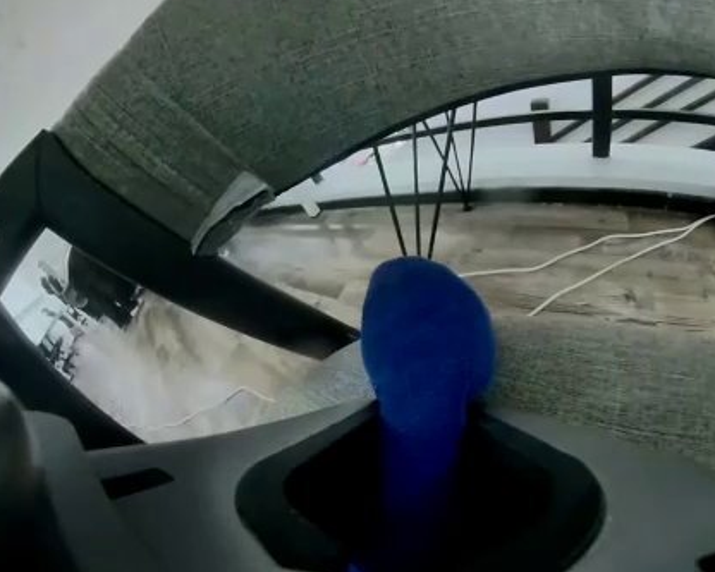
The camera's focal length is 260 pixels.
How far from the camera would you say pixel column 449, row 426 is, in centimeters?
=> Depth: 8.3cm.
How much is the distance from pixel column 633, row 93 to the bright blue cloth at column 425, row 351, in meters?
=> Estimated: 2.460m.
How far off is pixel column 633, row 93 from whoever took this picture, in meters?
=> 0.898m.
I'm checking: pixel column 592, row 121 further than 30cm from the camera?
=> Yes
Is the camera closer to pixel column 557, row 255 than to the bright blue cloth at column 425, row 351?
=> No
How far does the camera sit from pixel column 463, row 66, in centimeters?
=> Approximately 9.4cm.
